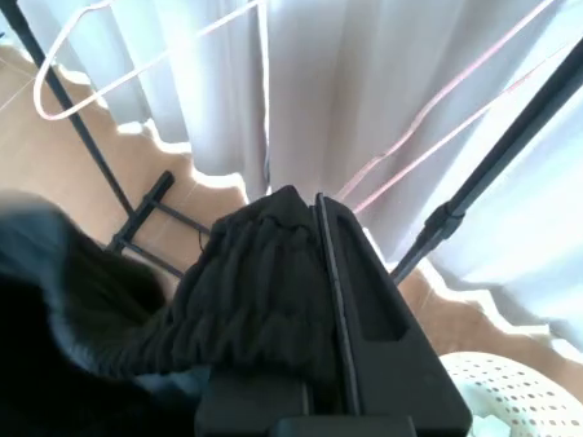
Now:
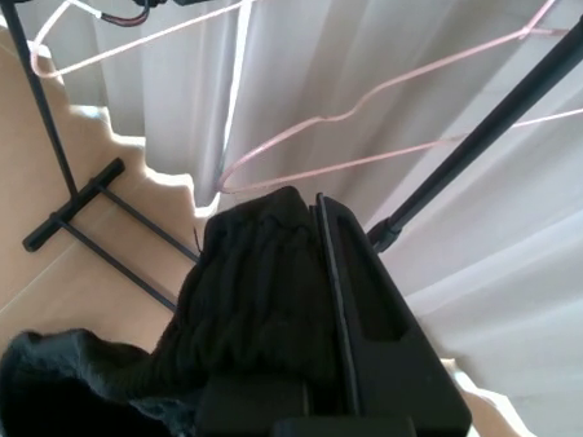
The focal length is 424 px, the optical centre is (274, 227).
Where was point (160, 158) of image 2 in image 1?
[208, 161]
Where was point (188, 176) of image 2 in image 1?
[237, 175]
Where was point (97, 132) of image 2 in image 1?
[145, 147]
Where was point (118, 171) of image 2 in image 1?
[168, 183]
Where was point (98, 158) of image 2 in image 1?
[148, 174]
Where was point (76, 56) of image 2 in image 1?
[112, 78]
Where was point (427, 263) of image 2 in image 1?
[501, 230]
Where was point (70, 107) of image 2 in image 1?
[117, 128]
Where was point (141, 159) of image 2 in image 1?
[190, 166]
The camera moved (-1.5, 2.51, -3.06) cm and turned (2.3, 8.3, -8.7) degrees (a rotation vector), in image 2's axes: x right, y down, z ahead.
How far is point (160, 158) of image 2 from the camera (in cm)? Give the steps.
In image 1: (208, 161)
Lens distortion: small
Corrected for the turn = (208, 161) rotated by (-2.3, -8.3, 8.7) degrees = (154, 162)
Disparity in x = 154 - 160 = -6 px, too small to triangulate
Depth by eye ≈ 133.4 cm
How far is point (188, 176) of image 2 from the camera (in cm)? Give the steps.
In image 1: (237, 175)
Lens distortion: small
Corrected for the turn = (237, 175) rotated by (-2.3, -8.3, 8.7) degrees = (182, 181)
Disparity in x = 182 - 188 = -6 px, too small to triangulate
Depth by eye ≈ 141.6 cm
